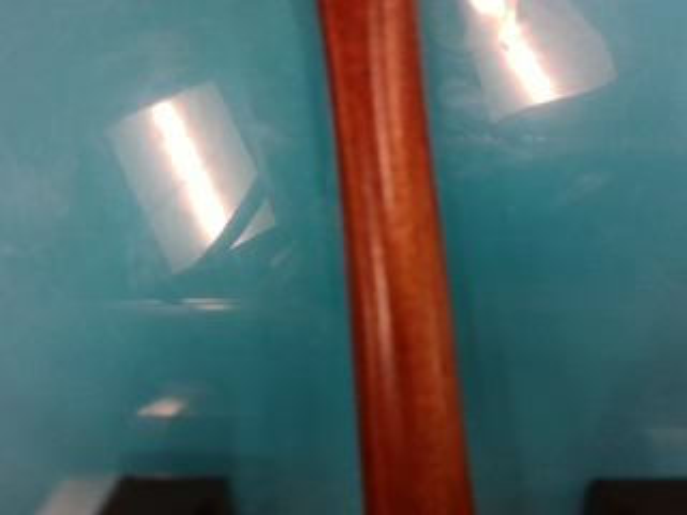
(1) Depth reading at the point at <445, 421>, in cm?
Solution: 5.5
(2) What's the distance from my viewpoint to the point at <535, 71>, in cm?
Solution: 6.5
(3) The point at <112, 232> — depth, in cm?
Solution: 6.6
